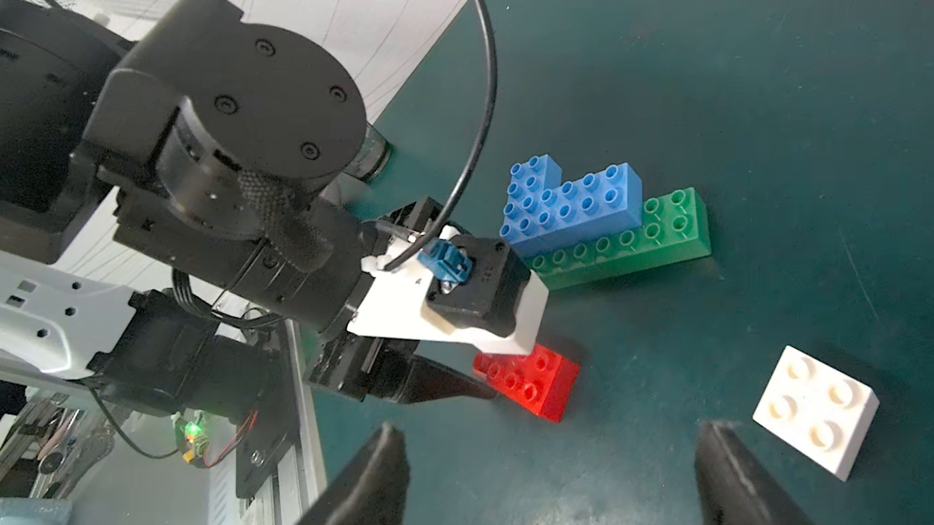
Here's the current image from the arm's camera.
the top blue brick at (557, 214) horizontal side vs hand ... right
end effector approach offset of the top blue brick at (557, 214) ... 19 cm
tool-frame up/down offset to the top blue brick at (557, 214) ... 5 cm down
